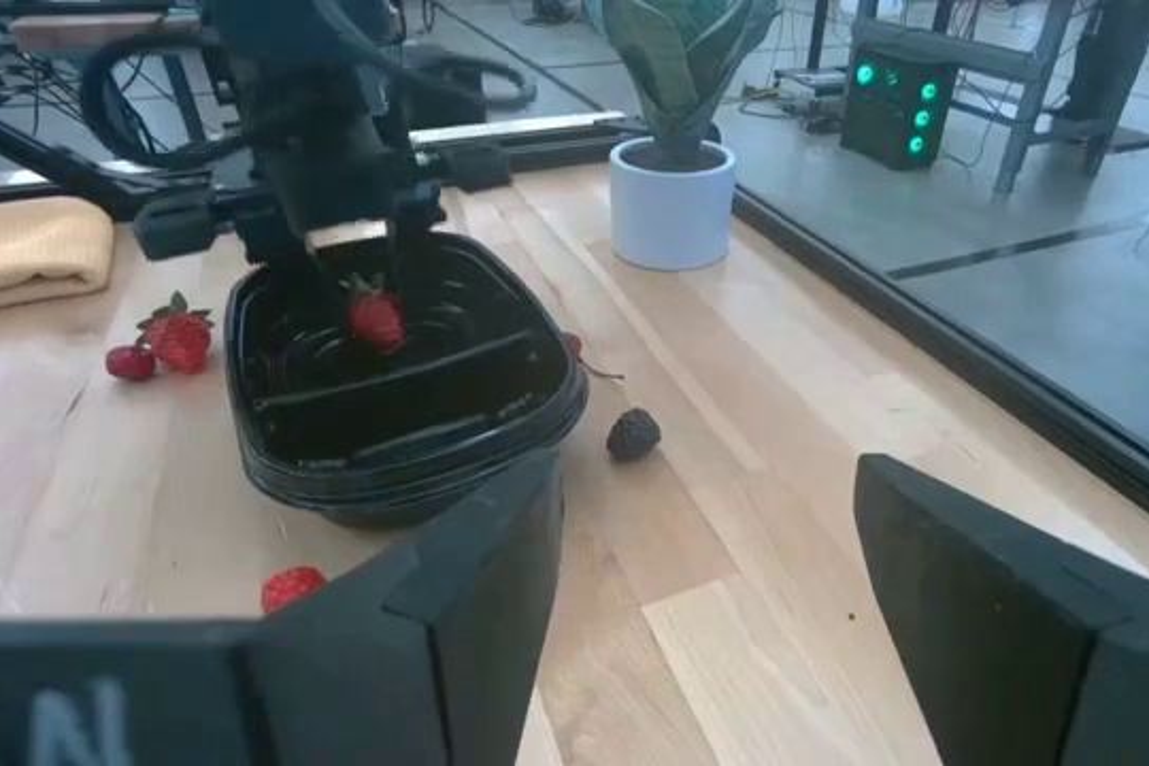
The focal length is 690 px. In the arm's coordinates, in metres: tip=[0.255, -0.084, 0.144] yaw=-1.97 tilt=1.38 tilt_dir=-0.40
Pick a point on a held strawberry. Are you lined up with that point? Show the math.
Held strawberry: pixel (373, 320)
Where the gripper would land, going straight down: below the picture
Gap right in the picture ≈ -0.162 m
Gap up in the picture ≈ 0.266 m
Picture right, in the arm's axes = (cos(yaw), sin(yaw)) = (cos(-1.97), sin(-1.97)) = (-0.389, -0.921)
Picture up, in the arm's axes = (-sin(yaw), cos(yaw)) = (0.921, -0.389)
Move = gap right × picture right + gap up × picture up = -0.162 × (-0.389, -0.921) + 0.266 × (0.921, -0.389) = (0.308, 0.046) m
New position = tip + move = (0.255, -0.084) + (0.308, 0.046) = (0.563, -0.038) m
Length of the move = √(0.308² + 0.046²) = 0.311 m
Lined up (within 0.02 m)? 0.311 ≥ 0.02, so no
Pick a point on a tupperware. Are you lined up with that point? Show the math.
Tupperware: pixel (422, 426)
Where the gripper would land, going straight down: below the picture
Gap right in the picture ≈ -0.125 m
Gap up in the picture ≈ 0.212 m
Picture right, in the arm's axes = (cos(yaw), sin(yaw)) = (cos(-1.97), sin(-1.97)) = (-0.389, -0.921)
Picture up, in the arm's axes = (-sin(yaw), cos(yaw)) = (0.921, -0.389)
Move = gap right × picture right + gap up × picture up = -0.125 × (-0.389, -0.921) + 0.212 × (0.921, -0.389) = (0.244, 0.033) m
New position = tip + move = (0.255, -0.084) + (0.244, 0.033) = (0.499, -0.051) m
Length of the move = √(0.244² + 0.033²) = 0.246 m
Lined up (within 0.02 m)? 0.246 ≥ 0.02, so no
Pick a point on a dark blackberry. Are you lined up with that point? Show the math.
Dark blackberry: pixel (635, 435)
Where the gripper would land, going straight down: below the picture
Gap right in the picture ≈ -0.013 m
Gap up in the picture ≈ 0.198 m
Picture right, in the arm's axes = (cos(yaw), sin(yaw)) = (cos(-1.97), sin(-1.97)) = (-0.389, -0.921)
Picture up, in the arm's axes = (-sin(yaw), cos(yaw)) = (0.921, -0.389)
Move = gap right × picture right + gap up × picture up = -0.013 × (-0.389, -0.921) + 0.198 × (0.921, -0.389) = (0.187, -0.065) m
New position = tip + move = (0.255, -0.084) + (0.187, -0.065) = (0.442, -0.149) m
Length of the move = √(0.187² + (-0.065)²) = 0.198 m
Lined up (within 0.02 m)? 0.198 ≥ 0.02, so no
